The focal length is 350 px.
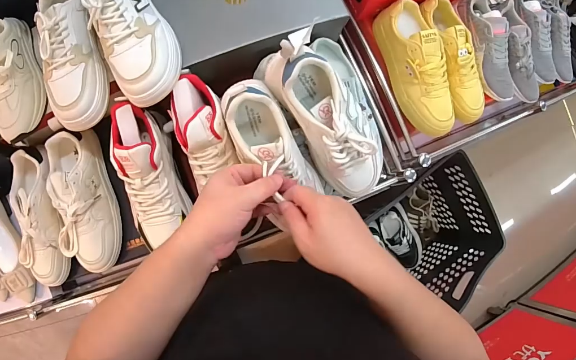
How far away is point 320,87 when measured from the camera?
0.449 m

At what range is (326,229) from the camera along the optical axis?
35.7 cm

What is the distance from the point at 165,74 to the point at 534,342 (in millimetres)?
1502

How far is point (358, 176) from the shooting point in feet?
1.564

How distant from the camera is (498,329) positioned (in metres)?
1.247

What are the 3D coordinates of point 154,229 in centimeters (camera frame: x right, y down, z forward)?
(-20.2, 7.5, 49.6)

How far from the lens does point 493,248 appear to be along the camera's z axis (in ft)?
3.254

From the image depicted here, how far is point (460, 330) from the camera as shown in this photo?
350 millimetres

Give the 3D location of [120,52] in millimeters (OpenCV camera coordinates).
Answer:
(-218, -168, 395)

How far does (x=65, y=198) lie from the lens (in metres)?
0.451

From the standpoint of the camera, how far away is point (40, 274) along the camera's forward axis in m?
0.473

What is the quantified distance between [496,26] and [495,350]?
125.9 centimetres

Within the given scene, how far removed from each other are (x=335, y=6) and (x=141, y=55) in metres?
0.306

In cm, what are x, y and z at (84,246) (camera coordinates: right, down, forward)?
(-32.1, 10.7, 47.6)

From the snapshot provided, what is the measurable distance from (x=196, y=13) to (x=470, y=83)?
19.81 inches

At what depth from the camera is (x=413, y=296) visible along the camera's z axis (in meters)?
0.350

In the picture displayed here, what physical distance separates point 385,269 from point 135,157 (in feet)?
1.097
